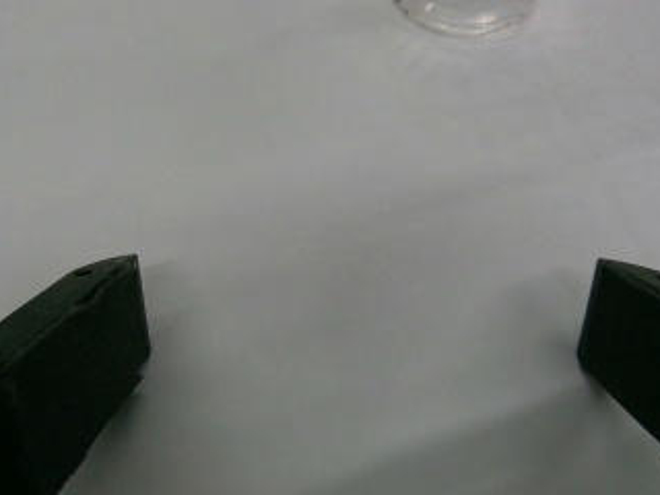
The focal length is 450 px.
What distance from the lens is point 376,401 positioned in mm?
96

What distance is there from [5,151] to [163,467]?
0.327 feet

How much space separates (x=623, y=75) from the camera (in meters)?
0.140

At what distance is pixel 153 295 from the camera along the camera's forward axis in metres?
0.106

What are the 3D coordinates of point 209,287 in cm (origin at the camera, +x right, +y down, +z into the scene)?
(-2.9, 1.0, 10.7)

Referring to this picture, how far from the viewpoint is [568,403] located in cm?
9.6

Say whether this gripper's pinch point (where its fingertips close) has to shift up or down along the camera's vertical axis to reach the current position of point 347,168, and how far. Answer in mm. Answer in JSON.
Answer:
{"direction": "up", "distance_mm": 29}

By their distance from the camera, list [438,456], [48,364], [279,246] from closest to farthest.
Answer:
[48,364] → [438,456] → [279,246]

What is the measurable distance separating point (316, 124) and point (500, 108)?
55 mm

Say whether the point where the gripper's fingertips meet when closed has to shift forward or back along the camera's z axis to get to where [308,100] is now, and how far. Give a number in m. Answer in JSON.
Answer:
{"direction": "forward", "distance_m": 0.020}

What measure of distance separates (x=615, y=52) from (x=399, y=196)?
9.1 cm

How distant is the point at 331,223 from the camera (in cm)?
11.5

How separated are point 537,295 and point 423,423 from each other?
41 mm

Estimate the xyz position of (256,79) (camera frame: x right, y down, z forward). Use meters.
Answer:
(-0.023, -0.052, 0.138)

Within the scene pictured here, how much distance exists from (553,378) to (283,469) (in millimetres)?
61

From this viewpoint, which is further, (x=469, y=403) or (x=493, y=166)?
(x=493, y=166)

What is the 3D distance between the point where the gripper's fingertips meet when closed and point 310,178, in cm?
3.0

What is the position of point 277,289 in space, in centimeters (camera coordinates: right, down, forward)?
(-1.3, 1.0, 10.7)

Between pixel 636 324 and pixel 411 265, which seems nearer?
pixel 636 324

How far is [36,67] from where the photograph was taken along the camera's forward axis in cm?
14.0

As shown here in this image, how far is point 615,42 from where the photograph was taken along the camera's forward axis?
14.6cm

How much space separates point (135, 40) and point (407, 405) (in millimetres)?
140

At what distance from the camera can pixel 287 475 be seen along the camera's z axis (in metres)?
0.089

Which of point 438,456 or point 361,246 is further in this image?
point 361,246

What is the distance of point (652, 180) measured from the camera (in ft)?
0.401

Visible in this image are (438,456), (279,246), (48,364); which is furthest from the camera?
(279,246)

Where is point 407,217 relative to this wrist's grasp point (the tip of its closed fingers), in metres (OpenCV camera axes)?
(0.013, -0.015, 0.002)
